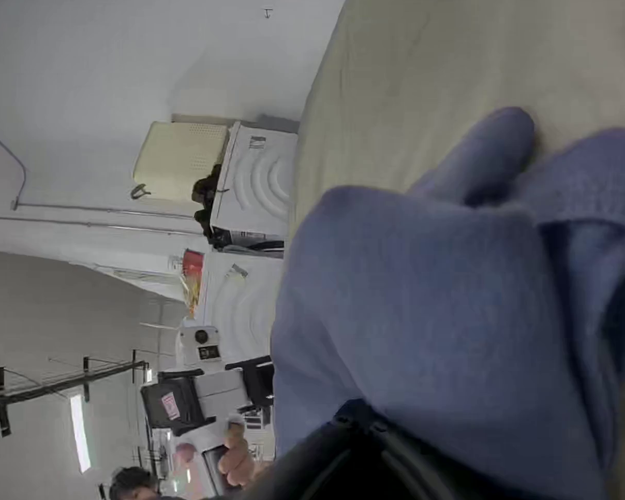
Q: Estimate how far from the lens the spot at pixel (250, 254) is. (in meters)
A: 1.229 m
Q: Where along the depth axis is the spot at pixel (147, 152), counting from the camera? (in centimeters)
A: 136.8 cm
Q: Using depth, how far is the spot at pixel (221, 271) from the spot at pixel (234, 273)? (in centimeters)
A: 5.5 cm
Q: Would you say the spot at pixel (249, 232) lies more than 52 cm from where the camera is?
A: Yes
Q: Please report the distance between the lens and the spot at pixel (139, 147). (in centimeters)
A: 180.4 cm
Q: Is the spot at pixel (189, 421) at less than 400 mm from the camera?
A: Yes
